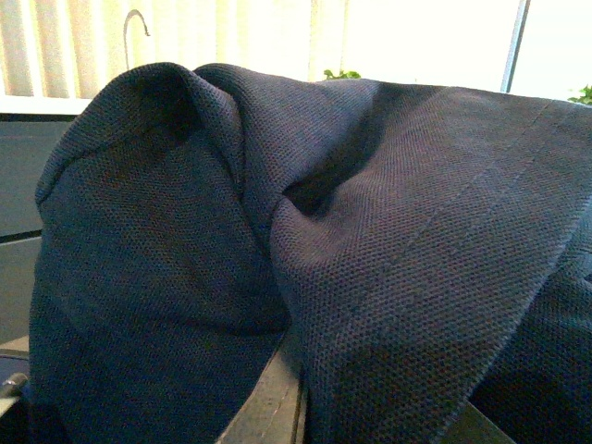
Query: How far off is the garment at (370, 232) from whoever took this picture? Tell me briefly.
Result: Relative to the camera, the garment at (370, 232) sits at a depth of 7.2 cm.
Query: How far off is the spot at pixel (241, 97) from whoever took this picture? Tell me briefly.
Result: Relative to the camera, the spot at pixel (241, 97) sits at a depth of 9.4 cm.
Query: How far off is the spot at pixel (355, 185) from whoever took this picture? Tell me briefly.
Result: Relative to the camera, the spot at pixel (355, 185) sits at a depth of 9.0 cm.
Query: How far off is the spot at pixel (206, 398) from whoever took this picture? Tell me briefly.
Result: Relative to the camera, the spot at pixel (206, 398) sits at a depth of 9.4 cm.
